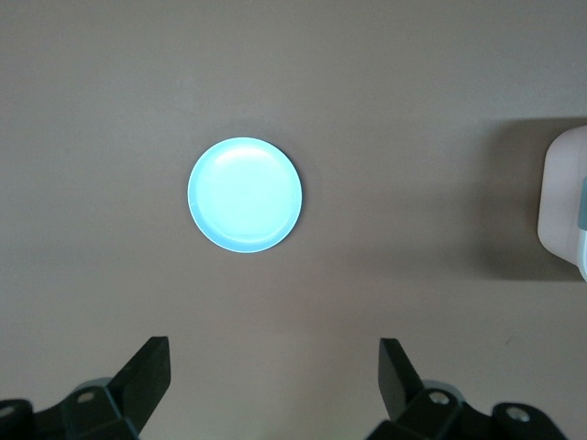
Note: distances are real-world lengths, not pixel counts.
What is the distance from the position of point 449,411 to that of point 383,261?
503 millimetres

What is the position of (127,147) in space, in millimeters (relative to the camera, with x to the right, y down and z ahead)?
(-281, -128, 589)

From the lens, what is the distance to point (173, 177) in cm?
59.3

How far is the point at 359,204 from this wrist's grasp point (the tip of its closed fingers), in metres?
0.44

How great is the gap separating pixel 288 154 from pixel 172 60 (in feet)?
0.77

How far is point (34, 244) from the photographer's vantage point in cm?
63.2

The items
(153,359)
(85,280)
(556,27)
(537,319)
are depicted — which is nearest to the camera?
(153,359)

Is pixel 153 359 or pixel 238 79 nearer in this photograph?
pixel 153 359

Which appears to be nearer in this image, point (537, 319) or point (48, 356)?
point (537, 319)

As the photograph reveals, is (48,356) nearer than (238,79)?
No

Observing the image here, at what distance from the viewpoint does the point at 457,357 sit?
0.61 m

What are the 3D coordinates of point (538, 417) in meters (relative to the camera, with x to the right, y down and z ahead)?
(0.065, 0.052, 0.095)

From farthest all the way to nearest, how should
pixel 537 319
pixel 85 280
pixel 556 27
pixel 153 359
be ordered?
pixel 85 280 → pixel 537 319 → pixel 556 27 → pixel 153 359

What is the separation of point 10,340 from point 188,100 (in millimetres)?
570

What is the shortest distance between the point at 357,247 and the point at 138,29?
491 millimetres

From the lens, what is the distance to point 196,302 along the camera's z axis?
2.066ft

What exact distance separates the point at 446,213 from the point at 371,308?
20.1cm

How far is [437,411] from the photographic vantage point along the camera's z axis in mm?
99

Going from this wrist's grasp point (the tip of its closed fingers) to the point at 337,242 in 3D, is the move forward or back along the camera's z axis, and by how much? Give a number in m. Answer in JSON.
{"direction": "forward", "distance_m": 0.428}

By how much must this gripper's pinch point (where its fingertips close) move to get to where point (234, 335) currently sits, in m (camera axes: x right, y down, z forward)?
(-0.101, 0.137, 0.471)

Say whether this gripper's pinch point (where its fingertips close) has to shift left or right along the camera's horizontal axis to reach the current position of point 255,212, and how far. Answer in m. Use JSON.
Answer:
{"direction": "left", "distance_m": 0.057}

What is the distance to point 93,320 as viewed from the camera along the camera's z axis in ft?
2.14

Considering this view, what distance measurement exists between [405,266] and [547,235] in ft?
0.69

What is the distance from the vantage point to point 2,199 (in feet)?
2.04

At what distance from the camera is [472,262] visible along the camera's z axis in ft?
1.91

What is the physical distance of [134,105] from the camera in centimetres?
57.6

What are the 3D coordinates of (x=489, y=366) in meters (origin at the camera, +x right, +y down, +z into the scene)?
(0.334, 0.247, 0.611)
